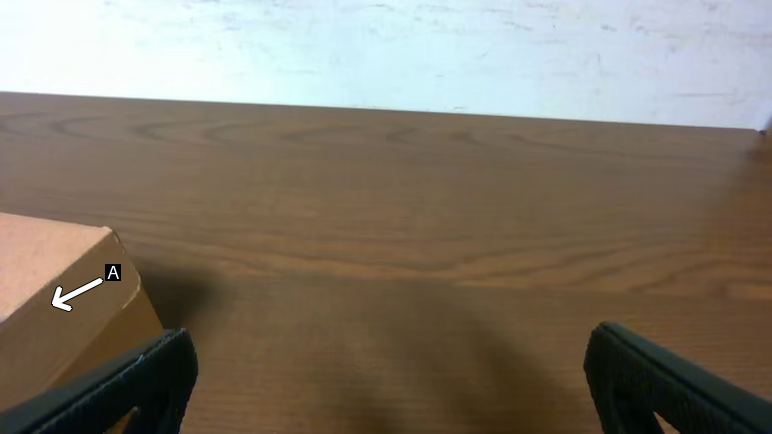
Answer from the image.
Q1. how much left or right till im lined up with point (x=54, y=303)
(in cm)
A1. 14.1 to the left

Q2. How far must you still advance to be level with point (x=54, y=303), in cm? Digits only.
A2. 6.3

